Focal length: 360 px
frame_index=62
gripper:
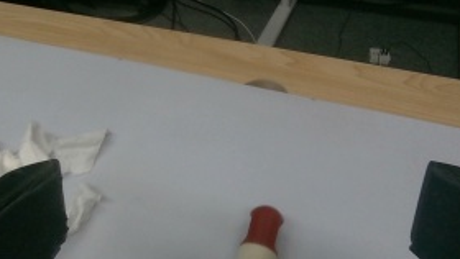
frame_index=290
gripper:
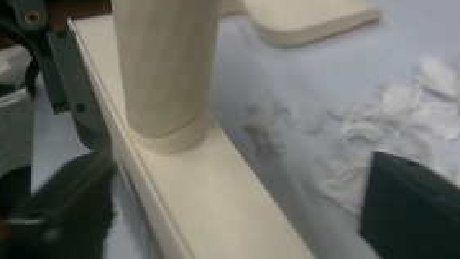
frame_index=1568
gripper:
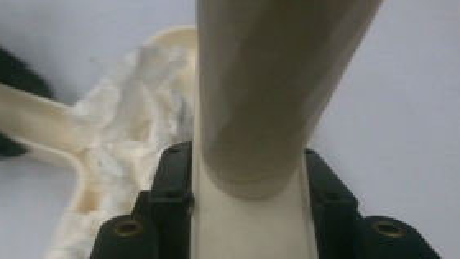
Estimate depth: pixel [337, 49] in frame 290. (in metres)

0.305 m

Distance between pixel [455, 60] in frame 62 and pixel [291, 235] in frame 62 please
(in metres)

1.515 m

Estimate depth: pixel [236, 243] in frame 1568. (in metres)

0.076 m

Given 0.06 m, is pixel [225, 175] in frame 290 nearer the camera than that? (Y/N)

N

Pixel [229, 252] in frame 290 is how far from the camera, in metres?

0.072 m

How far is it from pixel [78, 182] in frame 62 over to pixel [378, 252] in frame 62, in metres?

0.216 m

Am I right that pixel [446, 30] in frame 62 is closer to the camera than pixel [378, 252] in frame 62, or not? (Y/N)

N

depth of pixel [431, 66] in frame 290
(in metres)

0.267 m

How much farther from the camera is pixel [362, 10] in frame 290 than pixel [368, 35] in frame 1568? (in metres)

0.054 m

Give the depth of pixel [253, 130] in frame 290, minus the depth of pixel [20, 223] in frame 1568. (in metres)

0.103 m

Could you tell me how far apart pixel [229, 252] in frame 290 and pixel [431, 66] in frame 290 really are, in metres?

0.251 m

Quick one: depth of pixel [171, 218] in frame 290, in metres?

0.076 m

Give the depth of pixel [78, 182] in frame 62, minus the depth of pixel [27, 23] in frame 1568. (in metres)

0.036 m

